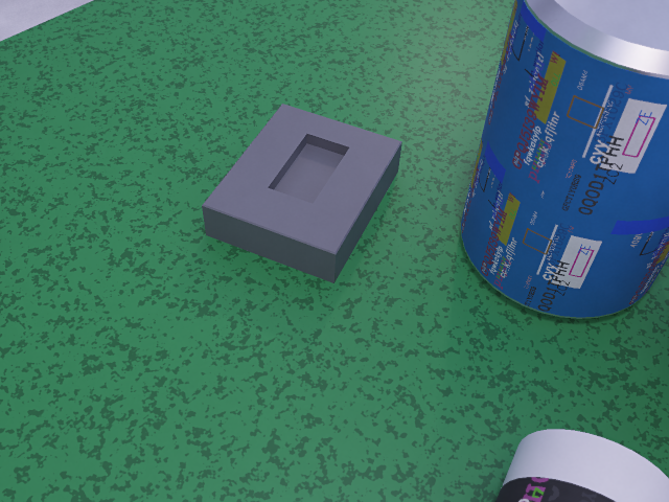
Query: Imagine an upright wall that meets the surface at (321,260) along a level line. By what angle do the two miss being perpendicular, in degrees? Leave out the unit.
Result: 90
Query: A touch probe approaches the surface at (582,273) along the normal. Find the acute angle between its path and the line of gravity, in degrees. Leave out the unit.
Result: 90
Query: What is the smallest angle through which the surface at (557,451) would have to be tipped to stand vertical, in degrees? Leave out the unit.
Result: 53
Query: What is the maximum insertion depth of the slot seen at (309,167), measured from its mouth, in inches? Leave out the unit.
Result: 0.2
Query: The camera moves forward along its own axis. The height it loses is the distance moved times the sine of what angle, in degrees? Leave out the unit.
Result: 50
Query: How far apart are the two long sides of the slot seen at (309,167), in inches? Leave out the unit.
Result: 0.7
